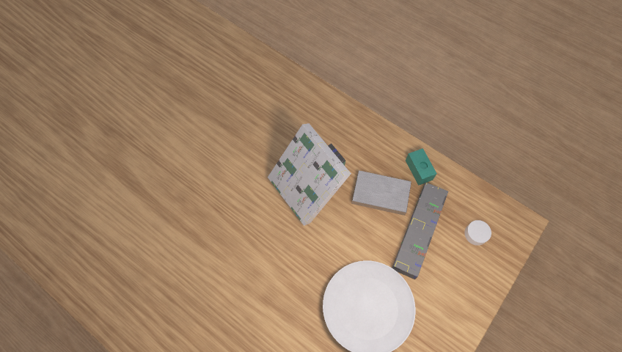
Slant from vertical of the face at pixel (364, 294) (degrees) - 90 deg
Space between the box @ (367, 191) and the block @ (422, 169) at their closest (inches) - 0.8 inches
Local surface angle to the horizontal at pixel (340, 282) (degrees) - 31 deg
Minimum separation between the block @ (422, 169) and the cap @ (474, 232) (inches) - 5.4 inches
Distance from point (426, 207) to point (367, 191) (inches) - 5.7 inches
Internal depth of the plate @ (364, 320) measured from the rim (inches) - 0.8 inches
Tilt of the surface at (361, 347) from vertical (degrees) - 57 deg
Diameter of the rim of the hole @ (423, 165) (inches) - 0.8 inches
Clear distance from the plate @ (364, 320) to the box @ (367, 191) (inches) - 5.3 inches
